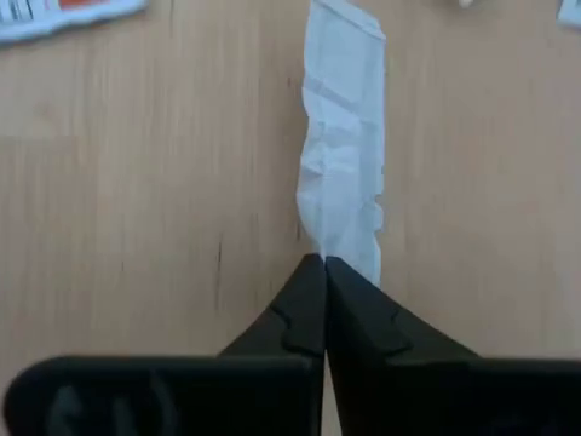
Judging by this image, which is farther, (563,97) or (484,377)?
(563,97)

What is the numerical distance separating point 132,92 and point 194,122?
0.021 meters

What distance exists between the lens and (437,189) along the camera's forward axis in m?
0.131

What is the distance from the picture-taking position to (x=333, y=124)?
4.92 inches

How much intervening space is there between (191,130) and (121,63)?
0.030 metres

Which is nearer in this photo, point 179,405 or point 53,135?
point 179,405

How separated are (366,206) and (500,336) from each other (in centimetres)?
6.2

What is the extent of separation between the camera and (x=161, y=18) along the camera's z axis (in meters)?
0.124

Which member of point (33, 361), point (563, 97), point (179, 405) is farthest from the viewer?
point (563, 97)

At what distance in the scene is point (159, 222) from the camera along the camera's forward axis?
4.65 inches

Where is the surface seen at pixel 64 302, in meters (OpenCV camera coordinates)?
(-0.066, 0.024, 0.112)

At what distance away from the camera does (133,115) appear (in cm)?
12.0

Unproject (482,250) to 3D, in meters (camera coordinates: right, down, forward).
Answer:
(0.064, 0.011, 0.132)

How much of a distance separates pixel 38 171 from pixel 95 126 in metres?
0.021

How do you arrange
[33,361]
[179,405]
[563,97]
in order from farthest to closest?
[563,97]
[33,361]
[179,405]

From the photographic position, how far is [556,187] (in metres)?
0.137

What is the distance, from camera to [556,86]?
0.456 ft

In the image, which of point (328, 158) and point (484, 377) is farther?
point (328, 158)

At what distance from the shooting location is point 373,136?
129 mm

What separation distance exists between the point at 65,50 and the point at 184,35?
3.6cm

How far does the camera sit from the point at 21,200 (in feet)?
0.371

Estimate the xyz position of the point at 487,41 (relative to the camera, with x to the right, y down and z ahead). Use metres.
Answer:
(0.068, -0.061, 0.136)

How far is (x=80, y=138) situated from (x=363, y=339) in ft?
0.332
